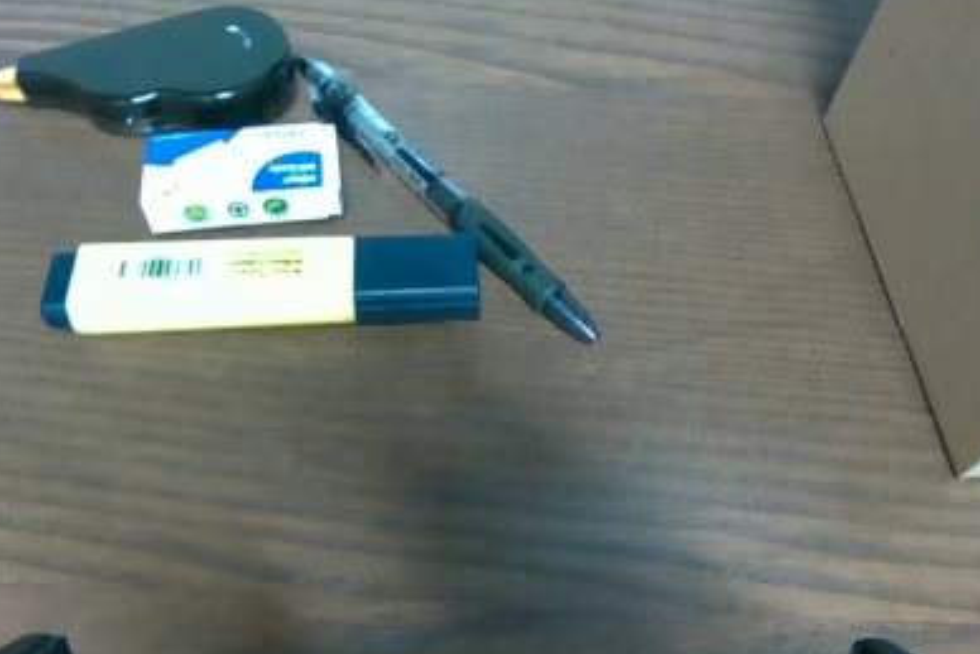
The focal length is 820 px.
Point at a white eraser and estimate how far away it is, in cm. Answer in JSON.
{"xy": [228, 178], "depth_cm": 23.3}
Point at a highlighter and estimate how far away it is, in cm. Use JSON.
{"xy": [173, 286], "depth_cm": 21.5}
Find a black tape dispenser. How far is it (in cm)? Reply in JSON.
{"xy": [188, 71], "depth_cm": 25.3}
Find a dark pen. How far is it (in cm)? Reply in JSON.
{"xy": [347, 109], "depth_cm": 25.9}
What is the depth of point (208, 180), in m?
0.23
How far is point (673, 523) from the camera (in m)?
0.20
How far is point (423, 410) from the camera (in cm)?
21.5
